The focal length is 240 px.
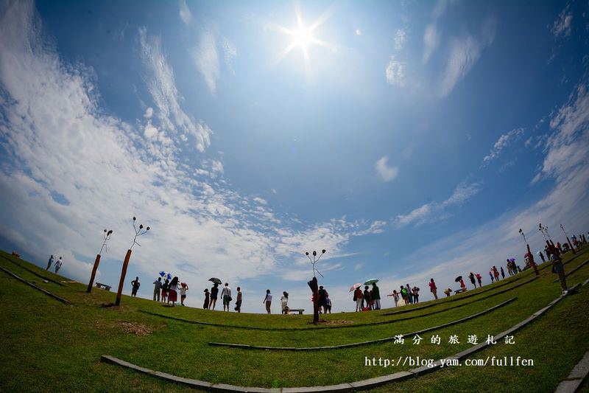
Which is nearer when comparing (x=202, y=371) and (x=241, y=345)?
(x=202, y=371)

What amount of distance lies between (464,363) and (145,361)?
1108 centimetres

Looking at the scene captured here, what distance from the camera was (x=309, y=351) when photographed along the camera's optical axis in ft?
35.0

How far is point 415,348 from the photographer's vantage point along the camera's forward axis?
978cm

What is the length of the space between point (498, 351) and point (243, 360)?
30.2 ft

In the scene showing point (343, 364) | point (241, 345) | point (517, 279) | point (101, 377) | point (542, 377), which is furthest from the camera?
point (517, 279)

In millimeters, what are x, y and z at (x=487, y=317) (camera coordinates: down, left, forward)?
(6424, -10243, 12570)

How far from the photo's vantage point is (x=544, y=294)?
46.3ft

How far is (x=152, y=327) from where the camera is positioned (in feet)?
42.9

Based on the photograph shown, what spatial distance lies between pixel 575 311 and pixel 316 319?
13.1 meters

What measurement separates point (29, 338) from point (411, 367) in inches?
558

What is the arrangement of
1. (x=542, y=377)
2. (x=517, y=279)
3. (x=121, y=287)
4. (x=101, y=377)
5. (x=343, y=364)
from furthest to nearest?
(x=517, y=279), (x=121, y=287), (x=343, y=364), (x=101, y=377), (x=542, y=377)

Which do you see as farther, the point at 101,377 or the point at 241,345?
the point at 241,345

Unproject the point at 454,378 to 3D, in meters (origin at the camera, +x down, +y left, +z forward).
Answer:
(5.22, -4.60, 6.78)

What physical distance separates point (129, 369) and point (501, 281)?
36.3m

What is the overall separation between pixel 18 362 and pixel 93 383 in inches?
109

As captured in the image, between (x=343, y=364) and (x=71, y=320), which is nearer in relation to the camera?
(x=343, y=364)

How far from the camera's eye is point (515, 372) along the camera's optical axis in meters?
6.52

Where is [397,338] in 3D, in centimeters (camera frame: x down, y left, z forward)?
(674, -494, 1127)

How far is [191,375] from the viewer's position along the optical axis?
7.85 meters

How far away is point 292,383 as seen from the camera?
747cm

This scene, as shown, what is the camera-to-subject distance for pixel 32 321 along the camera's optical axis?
10.6 metres

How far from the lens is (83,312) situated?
42.5ft
